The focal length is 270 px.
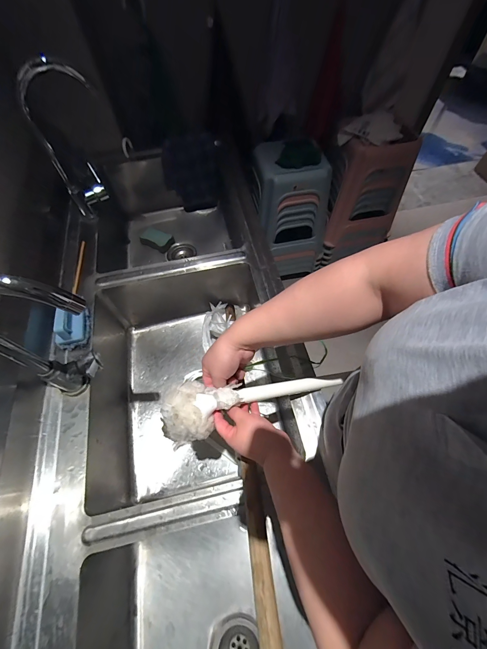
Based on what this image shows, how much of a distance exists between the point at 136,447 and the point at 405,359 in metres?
0.719

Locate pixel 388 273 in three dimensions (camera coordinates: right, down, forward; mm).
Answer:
(159, -56, 299)

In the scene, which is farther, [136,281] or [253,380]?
[253,380]

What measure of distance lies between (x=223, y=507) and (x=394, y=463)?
1.230 feet

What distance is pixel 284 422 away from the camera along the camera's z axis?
73.2 cm

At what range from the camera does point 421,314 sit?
23.4 centimetres

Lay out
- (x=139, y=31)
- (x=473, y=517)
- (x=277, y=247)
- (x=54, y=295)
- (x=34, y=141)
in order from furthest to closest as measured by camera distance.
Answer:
(x=277, y=247)
(x=139, y=31)
(x=34, y=141)
(x=54, y=295)
(x=473, y=517)

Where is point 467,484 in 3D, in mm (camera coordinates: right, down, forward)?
(136, 96, 165)

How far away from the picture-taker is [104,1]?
80.6 centimetres

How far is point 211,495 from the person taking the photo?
1.582ft

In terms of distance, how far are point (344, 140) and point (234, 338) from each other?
1.175m

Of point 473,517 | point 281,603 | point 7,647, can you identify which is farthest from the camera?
point 281,603

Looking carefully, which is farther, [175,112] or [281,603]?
[175,112]

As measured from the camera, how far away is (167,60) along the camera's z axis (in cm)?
95.2

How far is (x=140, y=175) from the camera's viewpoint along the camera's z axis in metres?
0.988

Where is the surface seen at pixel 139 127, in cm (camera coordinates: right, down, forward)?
(-45.2, -85.8, 119.1)

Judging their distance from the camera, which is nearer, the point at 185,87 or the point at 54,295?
the point at 54,295

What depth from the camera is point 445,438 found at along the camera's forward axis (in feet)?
0.608

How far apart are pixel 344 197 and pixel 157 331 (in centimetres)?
104.1

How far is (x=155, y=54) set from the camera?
931 millimetres

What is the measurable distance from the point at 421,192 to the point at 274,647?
2.538 meters

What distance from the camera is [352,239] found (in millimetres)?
1484

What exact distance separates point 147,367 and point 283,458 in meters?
0.586
